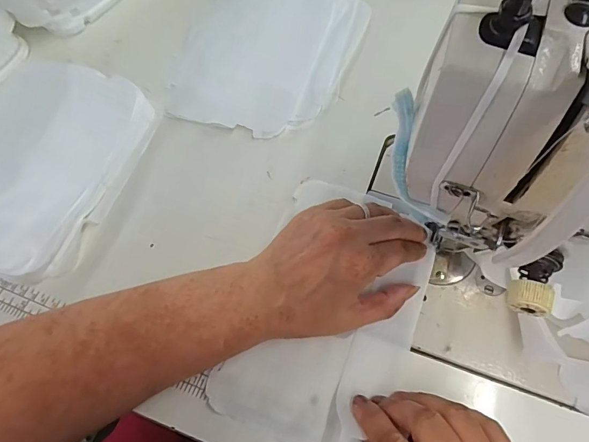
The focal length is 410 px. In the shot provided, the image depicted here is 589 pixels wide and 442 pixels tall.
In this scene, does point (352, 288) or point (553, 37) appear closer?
point (553, 37)

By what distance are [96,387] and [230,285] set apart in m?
0.10

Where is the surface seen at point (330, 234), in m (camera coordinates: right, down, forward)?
(0.024, 0.009, 0.270)

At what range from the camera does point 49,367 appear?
24.9 centimetres

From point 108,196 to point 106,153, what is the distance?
0.04 m

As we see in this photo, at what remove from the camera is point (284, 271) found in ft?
0.92

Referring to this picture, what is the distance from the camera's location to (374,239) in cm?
27.7

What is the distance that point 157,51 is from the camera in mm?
439

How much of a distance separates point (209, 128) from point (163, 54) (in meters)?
0.12

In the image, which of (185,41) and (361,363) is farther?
(185,41)

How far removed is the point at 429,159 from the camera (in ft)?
0.57

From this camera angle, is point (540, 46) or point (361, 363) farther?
point (361, 363)

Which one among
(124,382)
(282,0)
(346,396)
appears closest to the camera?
(124,382)

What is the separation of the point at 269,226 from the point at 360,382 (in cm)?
14.2

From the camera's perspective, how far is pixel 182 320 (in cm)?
26.6

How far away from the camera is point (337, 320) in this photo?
0.28 meters

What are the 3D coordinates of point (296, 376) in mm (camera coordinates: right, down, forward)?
(2, 111, 297)

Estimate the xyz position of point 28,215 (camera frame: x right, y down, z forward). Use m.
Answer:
(-0.203, -0.005, 0.336)

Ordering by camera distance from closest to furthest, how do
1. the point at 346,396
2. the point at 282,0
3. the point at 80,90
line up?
the point at 346,396 → the point at 80,90 → the point at 282,0

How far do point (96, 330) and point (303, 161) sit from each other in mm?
208

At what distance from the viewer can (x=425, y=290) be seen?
1.040 feet

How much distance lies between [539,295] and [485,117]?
3.64 inches

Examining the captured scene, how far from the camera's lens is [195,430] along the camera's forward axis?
0.29 meters
